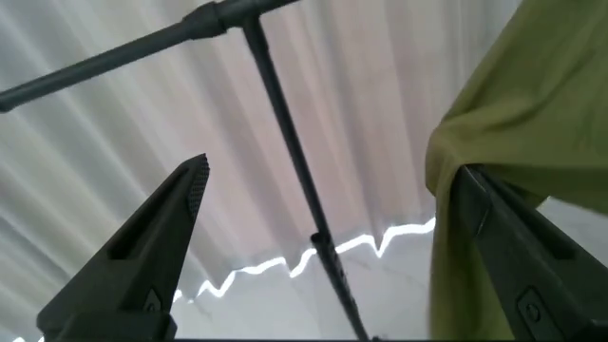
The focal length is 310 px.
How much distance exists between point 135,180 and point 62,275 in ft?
2.06

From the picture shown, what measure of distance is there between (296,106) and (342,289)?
0.66 metres

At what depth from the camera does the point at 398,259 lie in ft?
4.31

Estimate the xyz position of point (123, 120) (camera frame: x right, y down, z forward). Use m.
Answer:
(-0.591, -0.177, 1.008)

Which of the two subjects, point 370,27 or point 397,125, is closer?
point 370,27

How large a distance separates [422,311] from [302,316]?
46.1 cm

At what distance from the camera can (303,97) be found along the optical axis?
1.05 m

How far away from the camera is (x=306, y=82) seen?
101.6cm

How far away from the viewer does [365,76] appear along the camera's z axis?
1.02 meters

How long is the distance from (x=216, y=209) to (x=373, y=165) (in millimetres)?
677

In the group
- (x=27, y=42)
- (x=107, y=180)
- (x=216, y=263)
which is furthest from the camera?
(x=216, y=263)

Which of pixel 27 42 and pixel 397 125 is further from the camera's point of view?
pixel 397 125

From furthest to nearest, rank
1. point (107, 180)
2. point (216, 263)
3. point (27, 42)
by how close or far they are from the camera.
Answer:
point (216, 263) > point (107, 180) > point (27, 42)

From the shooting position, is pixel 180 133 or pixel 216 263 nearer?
pixel 180 133

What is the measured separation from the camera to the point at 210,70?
0.94m

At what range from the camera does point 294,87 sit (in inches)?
40.51

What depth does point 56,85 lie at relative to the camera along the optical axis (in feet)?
1.26

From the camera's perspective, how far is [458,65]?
39.39 inches

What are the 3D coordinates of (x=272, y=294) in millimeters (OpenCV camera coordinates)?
(-131, 541, 1365)

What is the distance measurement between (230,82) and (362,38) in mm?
437

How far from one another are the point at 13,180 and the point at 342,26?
47.95 inches

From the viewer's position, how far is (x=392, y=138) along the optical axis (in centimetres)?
117.1

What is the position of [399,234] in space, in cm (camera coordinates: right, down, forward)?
(45.0, 28.0, 141.4)
